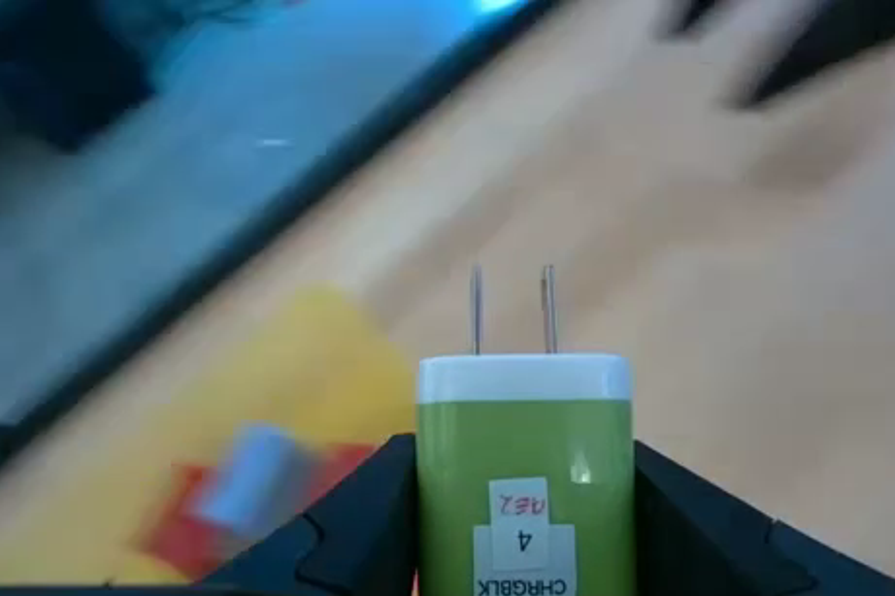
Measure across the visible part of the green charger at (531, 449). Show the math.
Physical span: about 3.1 cm
Edge pixels: (418, 451), (631, 448)
Apparent span = sqrt((631 - 418)^2 + (451 - 448)^2) = 213 px
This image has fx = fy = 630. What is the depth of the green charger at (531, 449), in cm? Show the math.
Depth = focal length * physical span / apparent span = 630 * 3.1 / 213 = 9.2 cm
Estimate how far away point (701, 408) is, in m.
0.320
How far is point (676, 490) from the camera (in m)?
0.083
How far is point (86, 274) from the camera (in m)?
1.963
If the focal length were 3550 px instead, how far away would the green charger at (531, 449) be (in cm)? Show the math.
Depth = focal length * physical span / apparent span = 3550 * 3.1 / 213 = 51.7 cm
